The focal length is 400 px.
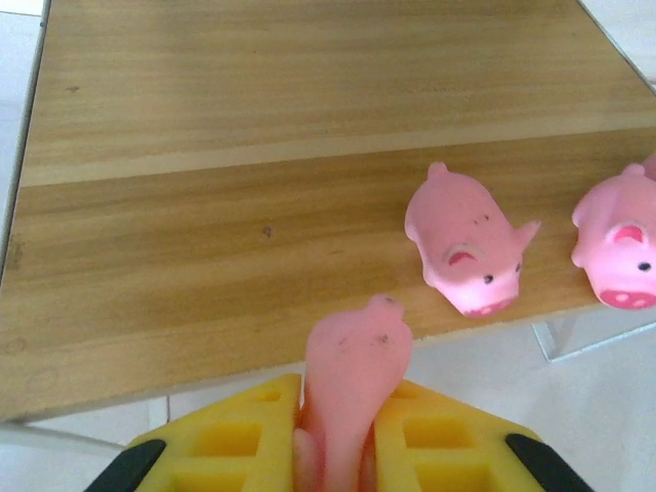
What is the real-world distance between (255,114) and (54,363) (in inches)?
4.52

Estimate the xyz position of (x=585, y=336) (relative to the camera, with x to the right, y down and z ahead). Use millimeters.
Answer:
(201, 71, 312)

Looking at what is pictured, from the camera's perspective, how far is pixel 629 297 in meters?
0.132

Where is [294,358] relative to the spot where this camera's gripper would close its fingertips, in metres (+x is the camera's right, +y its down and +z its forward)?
(-0.012, -0.001, 0.029)

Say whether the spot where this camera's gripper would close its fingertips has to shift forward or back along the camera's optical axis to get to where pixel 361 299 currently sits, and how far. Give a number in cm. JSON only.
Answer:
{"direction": "forward", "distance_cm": 4.0}

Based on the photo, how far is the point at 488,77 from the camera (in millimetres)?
197

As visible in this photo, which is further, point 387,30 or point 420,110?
point 387,30

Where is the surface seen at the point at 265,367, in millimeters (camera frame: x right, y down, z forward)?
(-19, 36, 120)

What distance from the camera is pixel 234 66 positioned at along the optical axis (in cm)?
18.2

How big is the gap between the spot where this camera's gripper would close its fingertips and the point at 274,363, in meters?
0.033

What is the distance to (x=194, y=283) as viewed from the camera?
131 millimetres

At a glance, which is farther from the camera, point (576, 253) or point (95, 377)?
point (576, 253)

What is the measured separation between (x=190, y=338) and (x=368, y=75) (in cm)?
14.0

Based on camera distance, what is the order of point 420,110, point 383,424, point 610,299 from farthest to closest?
point 420,110
point 610,299
point 383,424

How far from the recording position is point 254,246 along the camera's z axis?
139 mm

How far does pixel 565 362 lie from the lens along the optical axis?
0.300 metres

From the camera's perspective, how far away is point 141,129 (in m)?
0.159

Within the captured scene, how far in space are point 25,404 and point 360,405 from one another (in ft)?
0.320

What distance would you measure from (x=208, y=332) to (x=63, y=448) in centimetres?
19.5

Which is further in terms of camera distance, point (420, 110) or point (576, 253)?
point (420, 110)

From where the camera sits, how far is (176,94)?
170mm

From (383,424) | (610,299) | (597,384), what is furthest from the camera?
(597,384)

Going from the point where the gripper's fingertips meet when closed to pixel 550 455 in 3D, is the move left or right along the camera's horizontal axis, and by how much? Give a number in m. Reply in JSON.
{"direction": "right", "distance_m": 0.031}

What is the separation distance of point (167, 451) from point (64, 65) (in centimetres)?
18.0

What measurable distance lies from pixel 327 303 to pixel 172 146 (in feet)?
0.287

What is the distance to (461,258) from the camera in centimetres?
12.5

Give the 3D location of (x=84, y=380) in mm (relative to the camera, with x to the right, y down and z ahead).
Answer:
(-69, 38, 113)
